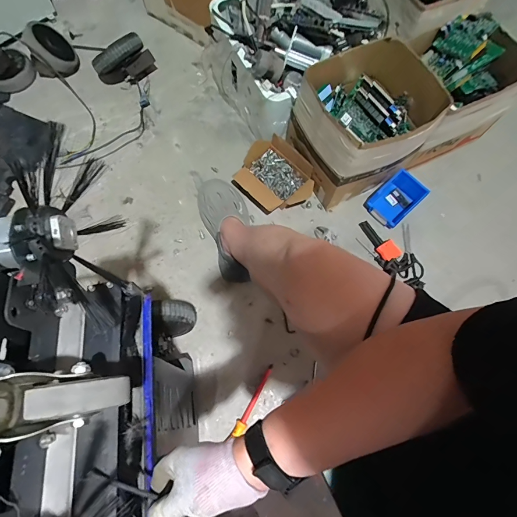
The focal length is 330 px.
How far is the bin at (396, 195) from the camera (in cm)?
95.0
